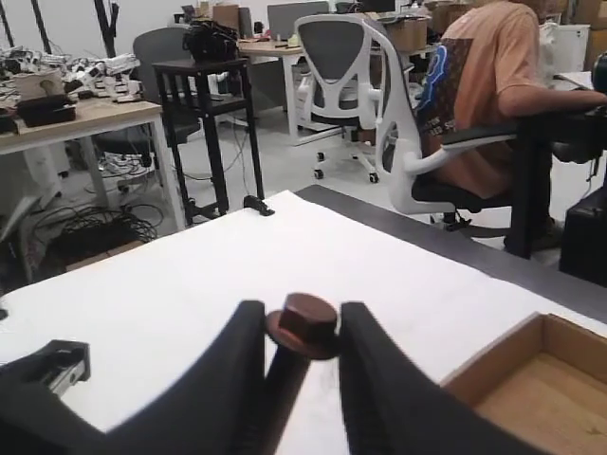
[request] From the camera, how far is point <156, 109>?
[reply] Approximately 67.8 in.
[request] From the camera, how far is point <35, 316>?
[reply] Approximately 22.6 in.
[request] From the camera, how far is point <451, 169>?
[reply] Approximately 62.9 in.
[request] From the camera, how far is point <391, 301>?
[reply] Approximately 21.5 in.
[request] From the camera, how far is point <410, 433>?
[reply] Approximately 2.6 in.
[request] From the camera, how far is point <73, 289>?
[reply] Approximately 24.6 in.
